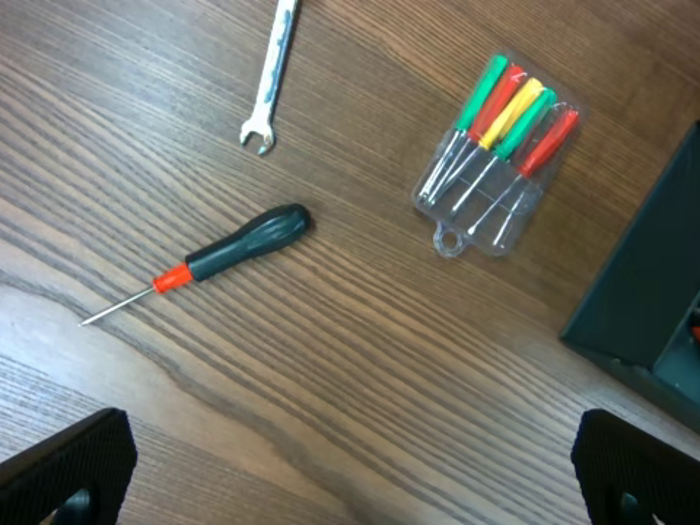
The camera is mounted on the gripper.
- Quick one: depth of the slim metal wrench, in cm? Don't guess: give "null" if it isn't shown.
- 28.2 centimeters.
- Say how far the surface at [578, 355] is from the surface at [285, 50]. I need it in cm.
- 27.5 centimeters.
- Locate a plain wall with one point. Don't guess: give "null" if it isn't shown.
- null
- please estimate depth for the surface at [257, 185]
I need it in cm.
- 28.8 centimeters.
